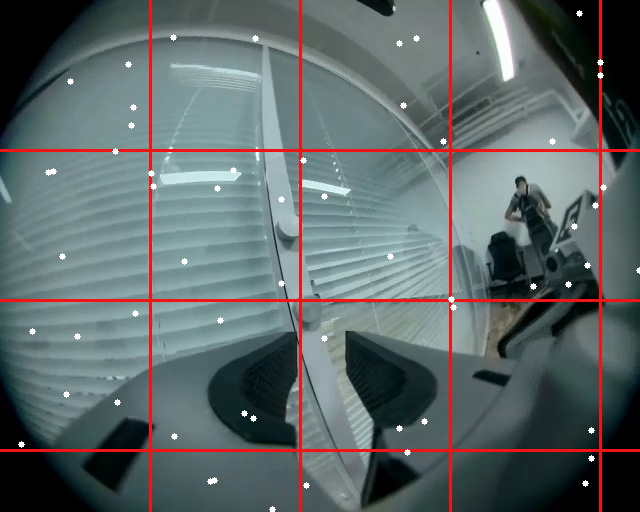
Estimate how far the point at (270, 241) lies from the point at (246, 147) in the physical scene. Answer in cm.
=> 18.5 centimetres
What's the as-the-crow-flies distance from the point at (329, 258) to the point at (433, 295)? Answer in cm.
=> 39.3 centimetres
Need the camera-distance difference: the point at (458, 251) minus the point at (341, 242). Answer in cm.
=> 46.3 centimetres
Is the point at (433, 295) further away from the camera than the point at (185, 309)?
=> yes
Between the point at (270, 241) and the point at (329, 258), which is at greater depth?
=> the point at (329, 258)
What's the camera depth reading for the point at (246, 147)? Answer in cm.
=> 21.4 centimetres
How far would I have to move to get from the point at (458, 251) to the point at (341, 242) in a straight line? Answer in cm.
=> 92.1 centimetres
